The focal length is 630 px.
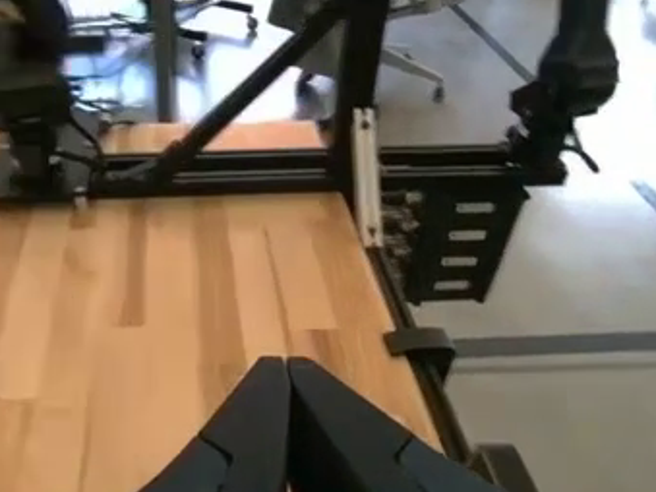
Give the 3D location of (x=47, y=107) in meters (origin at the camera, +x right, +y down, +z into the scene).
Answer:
(-0.309, -0.154, 0.661)

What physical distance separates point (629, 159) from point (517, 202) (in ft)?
7.459

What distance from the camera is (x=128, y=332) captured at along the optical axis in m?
0.578

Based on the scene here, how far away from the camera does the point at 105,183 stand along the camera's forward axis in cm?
74.6

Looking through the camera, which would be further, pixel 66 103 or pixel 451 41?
pixel 451 41

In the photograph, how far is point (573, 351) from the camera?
6.244ft

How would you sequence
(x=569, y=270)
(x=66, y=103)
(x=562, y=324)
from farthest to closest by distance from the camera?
(x=569, y=270) > (x=562, y=324) > (x=66, y=103)

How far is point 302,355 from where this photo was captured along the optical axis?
1.906 feet

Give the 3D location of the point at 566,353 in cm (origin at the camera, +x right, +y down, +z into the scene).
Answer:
(66.7, 31.0, 189.2)

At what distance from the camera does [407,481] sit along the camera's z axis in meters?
0.064

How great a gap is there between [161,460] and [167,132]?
1.783 feet

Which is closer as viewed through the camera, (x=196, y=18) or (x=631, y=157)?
(x=631, y=157)

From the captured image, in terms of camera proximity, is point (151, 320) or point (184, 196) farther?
point (184, 196)

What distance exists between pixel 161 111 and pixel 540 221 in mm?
1434

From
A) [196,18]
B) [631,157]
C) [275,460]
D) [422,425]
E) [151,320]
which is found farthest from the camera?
[196,18]

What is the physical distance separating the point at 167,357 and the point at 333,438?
51.3 cm

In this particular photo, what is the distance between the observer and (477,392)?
5.676 feet

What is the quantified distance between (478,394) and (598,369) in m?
0.378

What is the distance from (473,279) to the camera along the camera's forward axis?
93.6cm

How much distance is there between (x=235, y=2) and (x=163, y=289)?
3.406 metres

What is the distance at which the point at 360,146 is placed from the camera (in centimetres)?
75.1

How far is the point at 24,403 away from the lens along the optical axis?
497mm

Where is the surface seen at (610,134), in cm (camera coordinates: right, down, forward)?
(124.6, -49.3, 306.2)
